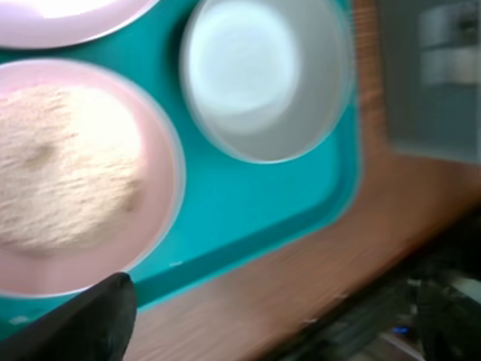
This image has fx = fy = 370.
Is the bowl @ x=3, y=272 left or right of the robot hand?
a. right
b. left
b.
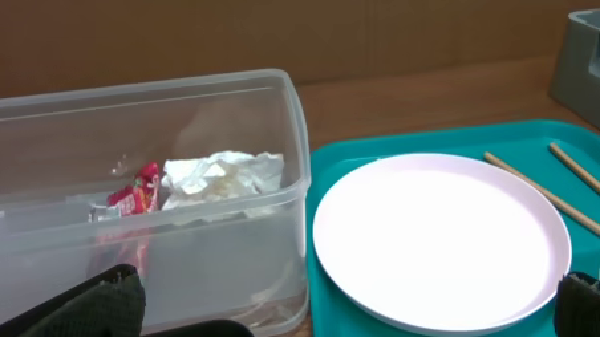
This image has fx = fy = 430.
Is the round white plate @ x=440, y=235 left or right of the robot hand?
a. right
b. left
a.
